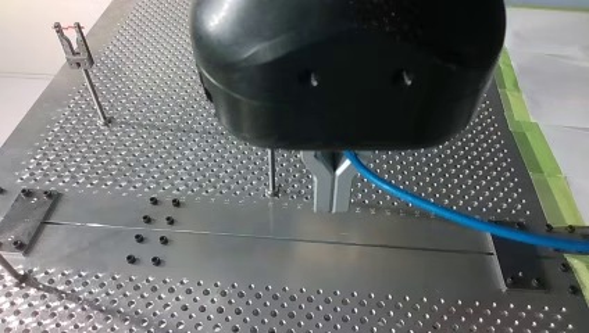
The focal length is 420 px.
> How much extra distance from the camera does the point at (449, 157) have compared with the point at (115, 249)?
From the viewpoint, the point at (449, 157) is farther than the point at (115, 249) by approximately 4.9 inches.
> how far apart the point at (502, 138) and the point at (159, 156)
The distance separating the point at (502, 138) and the point at (159, 156) is roughly 21.2 inches.
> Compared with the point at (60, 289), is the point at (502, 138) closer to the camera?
No
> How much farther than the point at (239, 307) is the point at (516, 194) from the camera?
Compared with the point at (239, 307), the point at (516, 194) is farther from the lens by 4.9 inches.
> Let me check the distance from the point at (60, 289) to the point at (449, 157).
The estimated distance from the point at (449, 157) to the point at (60, 289) is 21.8 inches.
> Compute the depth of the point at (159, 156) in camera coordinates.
In this image, the depth of the point at (159, 156) is roughly 24.9 inches.
